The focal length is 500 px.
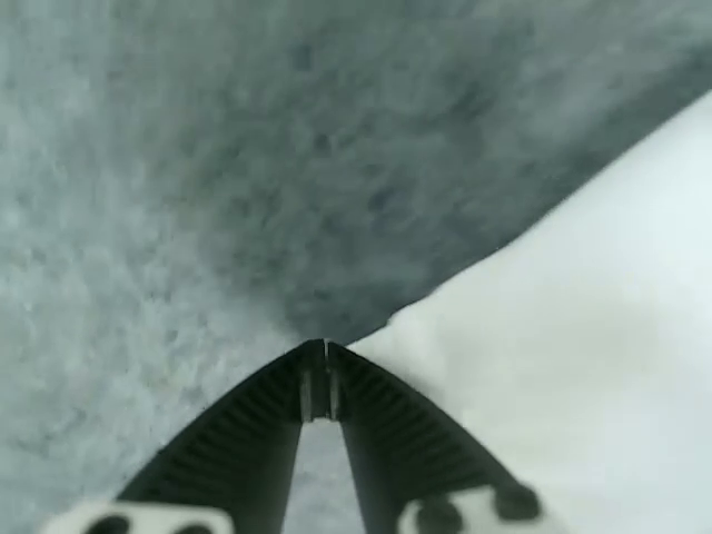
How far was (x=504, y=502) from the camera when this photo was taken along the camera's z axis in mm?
75

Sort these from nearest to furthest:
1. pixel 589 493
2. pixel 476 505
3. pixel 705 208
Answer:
pixel 476 505
pixel 705 208
pixel 589 493

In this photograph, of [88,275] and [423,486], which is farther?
[88,275]

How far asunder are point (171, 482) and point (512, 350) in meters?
0.08

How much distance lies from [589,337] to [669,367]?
20 millimetres

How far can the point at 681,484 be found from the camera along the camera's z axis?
126 mm

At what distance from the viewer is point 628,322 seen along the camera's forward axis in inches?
4.52

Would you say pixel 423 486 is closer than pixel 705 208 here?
Yes

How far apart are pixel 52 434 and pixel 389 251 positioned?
10.8 centimetres

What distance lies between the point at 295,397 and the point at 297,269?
3.1 cm

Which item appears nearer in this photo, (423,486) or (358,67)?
(423,486)

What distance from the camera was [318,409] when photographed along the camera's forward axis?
0.12 meters

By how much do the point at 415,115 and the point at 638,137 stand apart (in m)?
0.05

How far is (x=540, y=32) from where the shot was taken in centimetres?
10.3

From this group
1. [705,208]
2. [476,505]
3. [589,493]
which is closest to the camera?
[476,505]

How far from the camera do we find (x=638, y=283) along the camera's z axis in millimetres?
112

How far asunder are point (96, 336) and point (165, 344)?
1.8cm

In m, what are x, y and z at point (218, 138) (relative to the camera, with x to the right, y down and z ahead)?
(-0.031, -0.029, 0.113)

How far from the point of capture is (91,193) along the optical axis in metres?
0.12

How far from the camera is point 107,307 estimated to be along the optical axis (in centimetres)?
12.9

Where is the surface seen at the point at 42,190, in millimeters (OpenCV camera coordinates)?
(-74, -18, 119)

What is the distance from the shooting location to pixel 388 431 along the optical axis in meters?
0.10

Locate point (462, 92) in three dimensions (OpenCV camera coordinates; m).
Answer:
(0.023, -0.037, 0.108)
